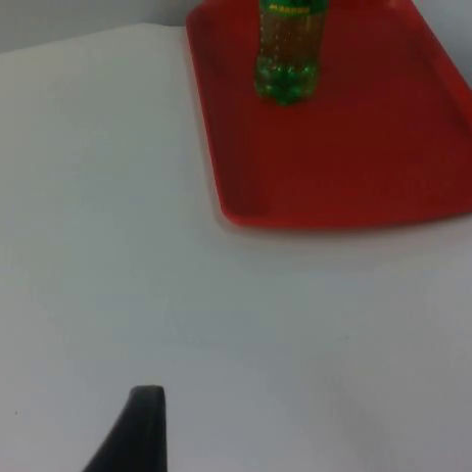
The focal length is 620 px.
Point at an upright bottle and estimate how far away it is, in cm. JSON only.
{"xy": [289, 52], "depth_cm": 58.4}
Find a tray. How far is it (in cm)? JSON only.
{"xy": [345, 195], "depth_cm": 53.9}
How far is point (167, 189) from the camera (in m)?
0.562
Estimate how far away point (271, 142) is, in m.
0.590
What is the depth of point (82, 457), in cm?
41.0
